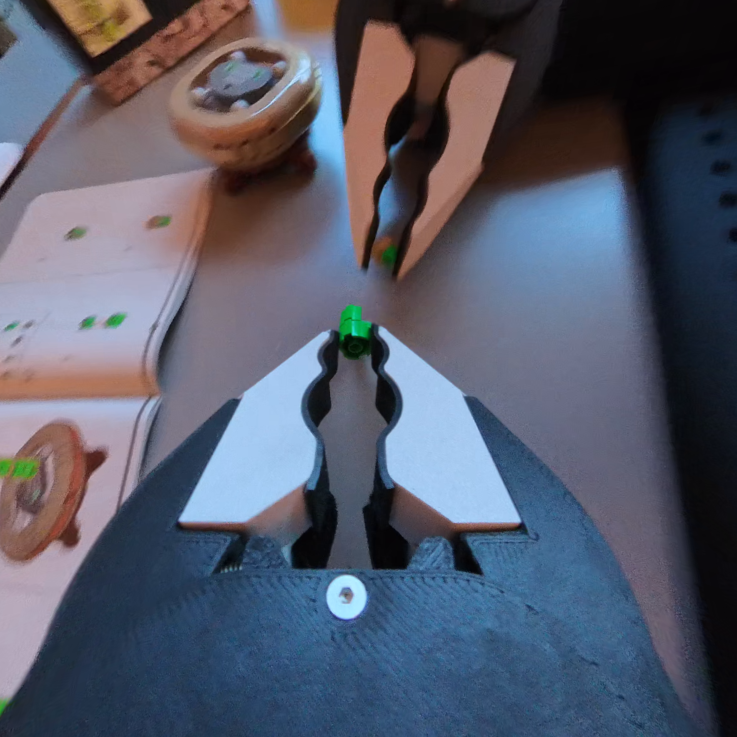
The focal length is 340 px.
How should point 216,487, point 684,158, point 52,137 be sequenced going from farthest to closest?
point 52,137, point 684,158, point 216,487

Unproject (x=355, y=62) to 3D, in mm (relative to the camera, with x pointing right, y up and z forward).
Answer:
(-6, 135, 146)

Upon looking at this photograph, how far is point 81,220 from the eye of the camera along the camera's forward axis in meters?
0.263

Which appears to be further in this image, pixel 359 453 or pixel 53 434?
pixel 53 434

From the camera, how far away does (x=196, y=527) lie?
0.208ft

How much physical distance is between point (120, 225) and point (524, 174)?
11.62 inches

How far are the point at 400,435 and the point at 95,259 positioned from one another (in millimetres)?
281

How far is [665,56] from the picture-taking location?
20.4 centimetres

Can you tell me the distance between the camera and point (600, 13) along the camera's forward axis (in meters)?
0.196

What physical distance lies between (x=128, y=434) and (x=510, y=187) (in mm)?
269

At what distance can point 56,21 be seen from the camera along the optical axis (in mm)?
262

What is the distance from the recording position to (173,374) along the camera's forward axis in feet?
0.646

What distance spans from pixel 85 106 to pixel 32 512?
1.290 feet

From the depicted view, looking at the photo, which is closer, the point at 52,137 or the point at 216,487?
the point at 216,487

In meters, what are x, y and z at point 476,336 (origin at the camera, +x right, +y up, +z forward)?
(0.057, 0.017, 0.180)

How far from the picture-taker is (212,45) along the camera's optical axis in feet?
1.102

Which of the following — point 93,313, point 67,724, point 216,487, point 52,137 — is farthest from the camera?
point 52,137

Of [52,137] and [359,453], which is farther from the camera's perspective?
[52,137]

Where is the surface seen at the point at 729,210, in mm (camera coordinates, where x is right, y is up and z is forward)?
(169, 74, 162)

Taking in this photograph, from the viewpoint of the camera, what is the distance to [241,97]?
202 millimetres

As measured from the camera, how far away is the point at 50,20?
0.855 feet

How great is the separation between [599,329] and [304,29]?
38.7cm

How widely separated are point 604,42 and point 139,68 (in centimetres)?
39.2
